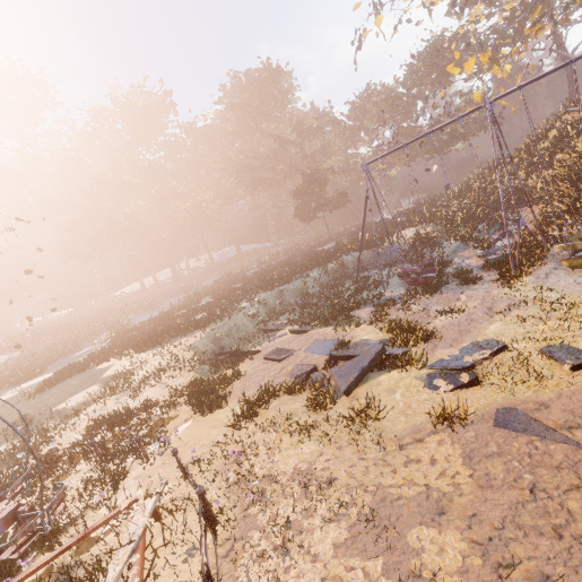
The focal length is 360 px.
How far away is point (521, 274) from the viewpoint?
13.3m

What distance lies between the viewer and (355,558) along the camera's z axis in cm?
468

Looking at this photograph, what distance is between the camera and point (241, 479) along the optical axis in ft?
23.5

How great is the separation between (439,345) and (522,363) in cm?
256

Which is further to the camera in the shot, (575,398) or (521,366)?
(521,366)

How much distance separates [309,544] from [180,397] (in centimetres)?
897

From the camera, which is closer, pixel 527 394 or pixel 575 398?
pixel 575 398

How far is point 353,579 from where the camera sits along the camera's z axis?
4.47 m

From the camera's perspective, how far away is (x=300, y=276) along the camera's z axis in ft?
83.8

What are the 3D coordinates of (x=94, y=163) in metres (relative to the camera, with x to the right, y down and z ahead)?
(-32.39, -20.97, 58.50)

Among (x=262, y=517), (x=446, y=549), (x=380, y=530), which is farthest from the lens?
(x=262, y=517)

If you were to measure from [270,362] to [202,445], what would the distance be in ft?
17.8

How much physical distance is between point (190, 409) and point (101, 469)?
9.61 ft

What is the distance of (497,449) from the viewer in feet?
19.9

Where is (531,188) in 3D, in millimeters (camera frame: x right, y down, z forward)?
(15156, -6483, 23322)

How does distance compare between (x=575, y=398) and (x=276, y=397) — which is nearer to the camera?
(x=575, y=398)

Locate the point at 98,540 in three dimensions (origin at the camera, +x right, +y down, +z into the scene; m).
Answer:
(-3.76, 4.88, 6.94)

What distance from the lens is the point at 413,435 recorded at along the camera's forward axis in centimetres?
711

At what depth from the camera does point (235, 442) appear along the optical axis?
8534 mm

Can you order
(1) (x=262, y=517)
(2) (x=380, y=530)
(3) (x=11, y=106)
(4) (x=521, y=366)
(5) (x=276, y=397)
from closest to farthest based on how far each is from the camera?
(2) (x=380, y=530), (1) (x=262, y=517), (4) (x=521, y=366), (5) (x=276, y=397), (3) (x=11, y=106)

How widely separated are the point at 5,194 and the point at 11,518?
6068cm

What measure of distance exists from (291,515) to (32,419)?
15.9 metres

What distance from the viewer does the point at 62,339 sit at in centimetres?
4036
